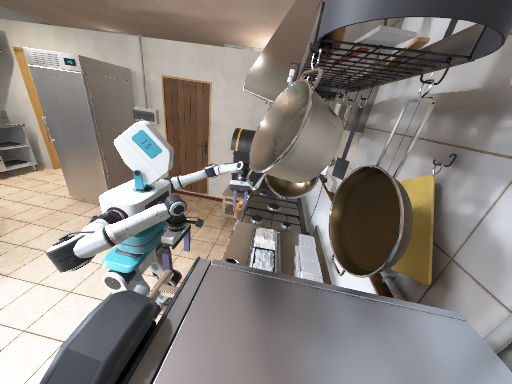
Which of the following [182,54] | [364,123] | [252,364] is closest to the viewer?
[252,364]

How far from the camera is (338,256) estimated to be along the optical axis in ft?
1.817

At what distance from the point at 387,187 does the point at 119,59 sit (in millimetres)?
3926

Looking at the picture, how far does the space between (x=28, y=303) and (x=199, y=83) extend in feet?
10.036

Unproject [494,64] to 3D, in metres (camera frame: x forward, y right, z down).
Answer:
(0.436, 0.563, -0.301)

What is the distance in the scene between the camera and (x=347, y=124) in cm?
106.6

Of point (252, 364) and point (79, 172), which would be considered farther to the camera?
point (79, 172)

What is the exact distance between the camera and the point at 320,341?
0.254 metres

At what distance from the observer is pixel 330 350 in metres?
0.246

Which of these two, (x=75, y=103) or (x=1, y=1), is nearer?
(x=75, y=103)

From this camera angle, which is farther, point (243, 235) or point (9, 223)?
point (9, 223)

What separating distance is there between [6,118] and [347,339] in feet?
18.139

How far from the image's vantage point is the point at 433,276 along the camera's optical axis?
0.489 meters

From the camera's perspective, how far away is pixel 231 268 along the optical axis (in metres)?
0.347

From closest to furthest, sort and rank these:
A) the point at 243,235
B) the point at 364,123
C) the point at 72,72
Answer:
1. the point at 364,123
2. the point at 243,235
3. the point at 72,72

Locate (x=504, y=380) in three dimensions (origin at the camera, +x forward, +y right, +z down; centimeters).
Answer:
(24.2, 32.5, 24.6)

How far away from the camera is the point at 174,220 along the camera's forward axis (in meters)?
0.639

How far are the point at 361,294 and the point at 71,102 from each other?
3.500 meters

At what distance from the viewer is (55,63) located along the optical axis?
219.1 centimetres

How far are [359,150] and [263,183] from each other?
1.521 metres

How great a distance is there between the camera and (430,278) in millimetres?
460

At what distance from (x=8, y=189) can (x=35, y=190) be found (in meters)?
0.353

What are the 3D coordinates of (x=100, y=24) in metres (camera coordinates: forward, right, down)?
(3.440, -2.892, -3.115)
